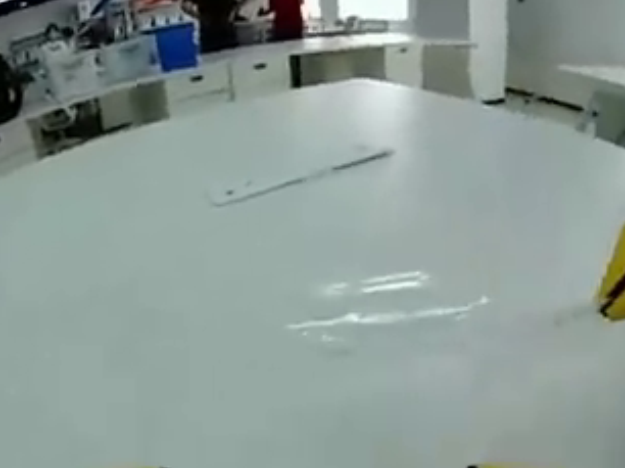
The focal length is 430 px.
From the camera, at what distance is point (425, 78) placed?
157.51 inches

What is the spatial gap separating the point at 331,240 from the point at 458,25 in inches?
175.68

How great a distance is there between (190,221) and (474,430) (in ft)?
1.288

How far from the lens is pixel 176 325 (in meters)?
0.340

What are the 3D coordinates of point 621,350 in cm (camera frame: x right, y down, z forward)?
(24.4, 8.6, 26.7)

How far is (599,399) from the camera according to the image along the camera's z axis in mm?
233

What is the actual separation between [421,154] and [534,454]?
0.525 metres

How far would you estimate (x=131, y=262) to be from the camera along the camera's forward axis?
0.436 m

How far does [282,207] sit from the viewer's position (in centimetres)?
52.4

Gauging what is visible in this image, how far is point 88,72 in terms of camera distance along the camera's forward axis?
6.582 feet

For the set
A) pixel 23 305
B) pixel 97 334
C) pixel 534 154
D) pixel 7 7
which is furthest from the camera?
pixel 7 7

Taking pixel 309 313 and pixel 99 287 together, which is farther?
pixel 99 287

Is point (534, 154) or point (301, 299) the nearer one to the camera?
point (301, 299)

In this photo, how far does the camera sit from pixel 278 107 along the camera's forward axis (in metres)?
1.030

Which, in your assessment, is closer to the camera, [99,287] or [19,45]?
[99,287]

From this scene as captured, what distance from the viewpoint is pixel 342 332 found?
32.2cm

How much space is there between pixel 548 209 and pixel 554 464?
1.178 ft

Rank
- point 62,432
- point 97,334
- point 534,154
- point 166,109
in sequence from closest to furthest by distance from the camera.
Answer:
point 62,432, point 97,334, point 534,154, point 166,109

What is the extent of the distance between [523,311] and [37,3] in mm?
7516

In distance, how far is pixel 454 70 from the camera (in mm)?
4035

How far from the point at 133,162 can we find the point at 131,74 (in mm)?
1969

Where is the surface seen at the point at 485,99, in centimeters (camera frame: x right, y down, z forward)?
(191.3, -153.6, 441.2)

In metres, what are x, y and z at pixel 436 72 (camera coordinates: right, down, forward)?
(1.222, -1.630, 4.001)
